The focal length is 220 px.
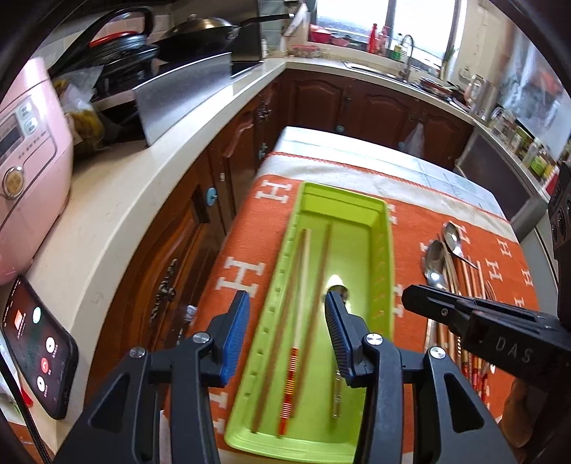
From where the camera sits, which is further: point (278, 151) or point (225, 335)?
point (278, 151)

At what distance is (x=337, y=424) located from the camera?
0.473 ft

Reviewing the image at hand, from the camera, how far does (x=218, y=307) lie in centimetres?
20.7

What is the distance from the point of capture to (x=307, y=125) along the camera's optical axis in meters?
0.987

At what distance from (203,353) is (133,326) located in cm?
20.9

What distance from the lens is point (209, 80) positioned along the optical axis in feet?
1.049

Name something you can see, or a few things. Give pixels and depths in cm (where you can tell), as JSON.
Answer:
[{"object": "window", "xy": [385, 21]}, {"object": "phone", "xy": [37, 360]}, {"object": "pale countertop", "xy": [118, 228], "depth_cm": 15.0}]

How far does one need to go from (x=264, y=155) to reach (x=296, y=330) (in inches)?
27.80

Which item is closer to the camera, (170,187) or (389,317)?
(389,317)

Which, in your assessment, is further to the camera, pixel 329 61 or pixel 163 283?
pixel 329 61

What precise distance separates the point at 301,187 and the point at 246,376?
21.0 cm

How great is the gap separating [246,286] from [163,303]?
0.489 ft

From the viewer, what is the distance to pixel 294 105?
91.6cm

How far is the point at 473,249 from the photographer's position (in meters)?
0.279

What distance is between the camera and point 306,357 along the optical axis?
0.185 meters

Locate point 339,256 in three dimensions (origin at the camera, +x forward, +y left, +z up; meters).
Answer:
(0.254, -0.065, -0.018)

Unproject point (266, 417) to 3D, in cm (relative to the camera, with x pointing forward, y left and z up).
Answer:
(14.7, 1.6, -15.4)

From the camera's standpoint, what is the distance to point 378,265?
22.6 cm
